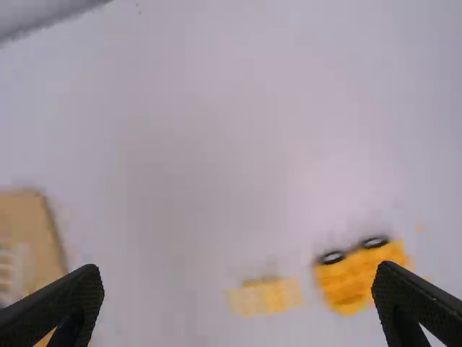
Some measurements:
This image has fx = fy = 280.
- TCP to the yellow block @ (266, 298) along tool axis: 16.1 cm
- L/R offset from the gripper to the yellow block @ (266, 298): 3.3 cm to the right
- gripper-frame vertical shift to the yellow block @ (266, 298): 19.8 cm down
